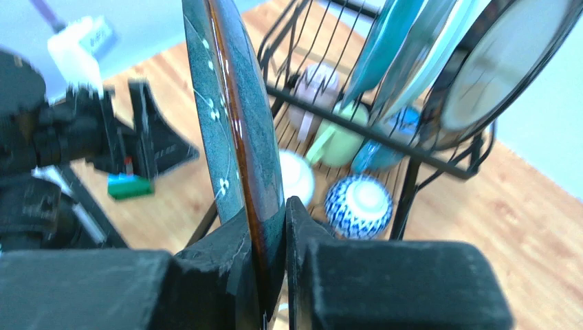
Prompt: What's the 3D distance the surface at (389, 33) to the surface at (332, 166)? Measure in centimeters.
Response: 30.2 cm

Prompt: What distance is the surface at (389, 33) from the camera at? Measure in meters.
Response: 0.267 m

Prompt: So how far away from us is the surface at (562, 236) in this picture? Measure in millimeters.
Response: 564 mm

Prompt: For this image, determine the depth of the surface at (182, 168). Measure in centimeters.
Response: 53.1 cm

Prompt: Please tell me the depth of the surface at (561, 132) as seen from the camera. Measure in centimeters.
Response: 57.2 cm

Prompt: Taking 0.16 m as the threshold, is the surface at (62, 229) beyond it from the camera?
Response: Yes

